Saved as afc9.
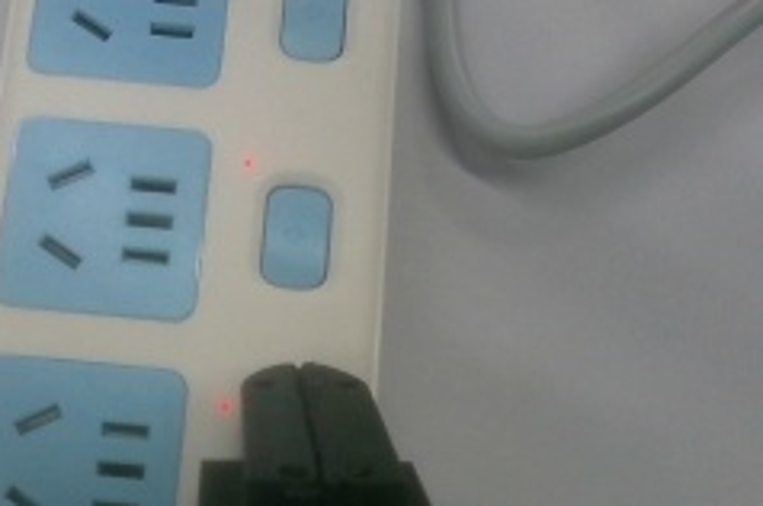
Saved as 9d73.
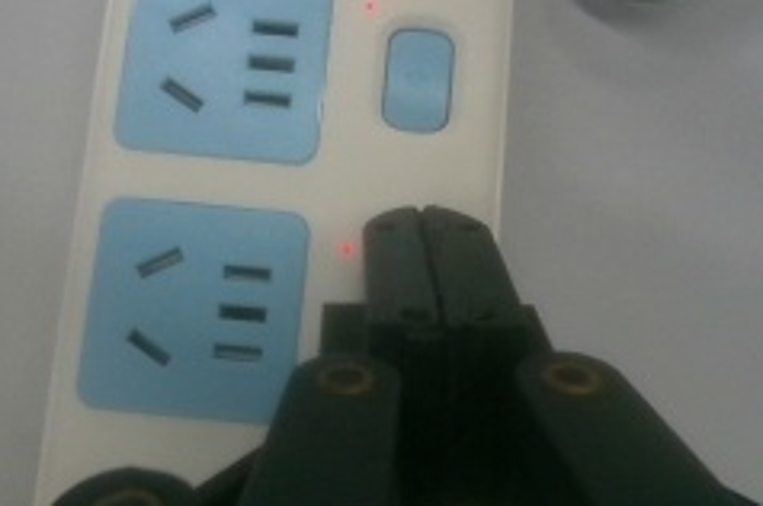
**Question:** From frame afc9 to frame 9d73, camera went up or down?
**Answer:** down

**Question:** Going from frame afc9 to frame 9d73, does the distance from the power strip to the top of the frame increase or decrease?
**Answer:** decrease

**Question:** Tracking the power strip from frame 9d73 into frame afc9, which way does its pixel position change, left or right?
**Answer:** left

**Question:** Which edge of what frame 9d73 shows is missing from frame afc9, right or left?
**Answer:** left

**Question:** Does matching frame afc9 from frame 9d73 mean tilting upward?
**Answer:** yes

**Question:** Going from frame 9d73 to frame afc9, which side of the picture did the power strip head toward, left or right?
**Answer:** left

